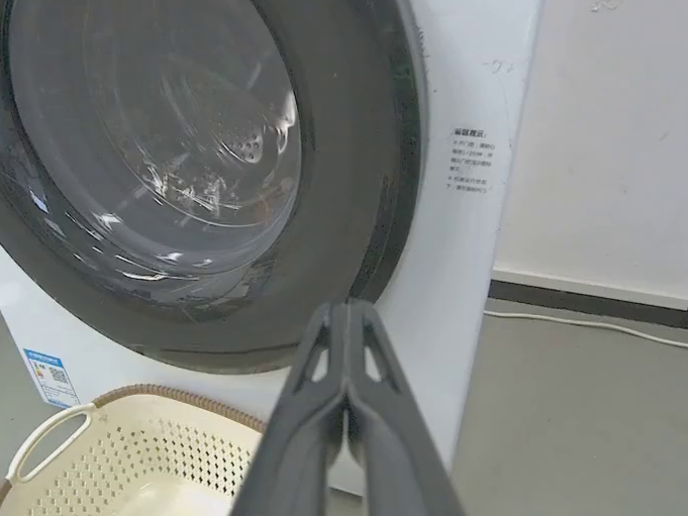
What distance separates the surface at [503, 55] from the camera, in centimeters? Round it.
33 centimeters.
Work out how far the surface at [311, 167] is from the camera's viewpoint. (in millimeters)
383 millimeters.
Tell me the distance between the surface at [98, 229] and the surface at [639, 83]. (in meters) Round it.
0.80 meters.
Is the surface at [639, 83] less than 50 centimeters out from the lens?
No.
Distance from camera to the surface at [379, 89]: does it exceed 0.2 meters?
Yes.
